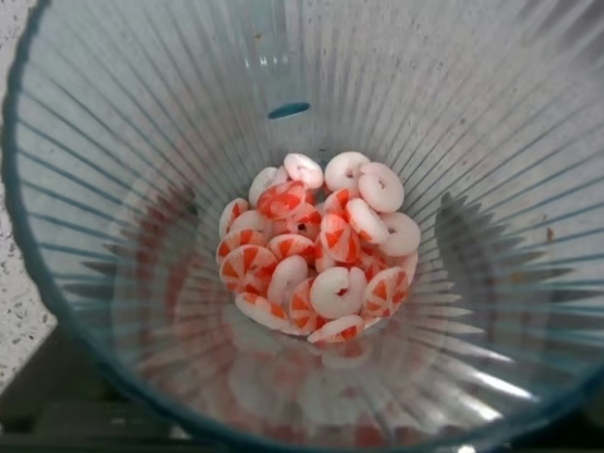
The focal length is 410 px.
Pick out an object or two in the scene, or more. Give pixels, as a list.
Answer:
- solid (317, 257)

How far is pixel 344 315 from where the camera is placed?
12.2 cm

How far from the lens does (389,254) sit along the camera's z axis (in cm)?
13.1

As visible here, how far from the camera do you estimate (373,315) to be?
124mm

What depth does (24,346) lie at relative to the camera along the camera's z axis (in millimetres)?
144

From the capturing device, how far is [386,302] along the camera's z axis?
0.125 meters

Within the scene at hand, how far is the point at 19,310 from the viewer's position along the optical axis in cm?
14.7
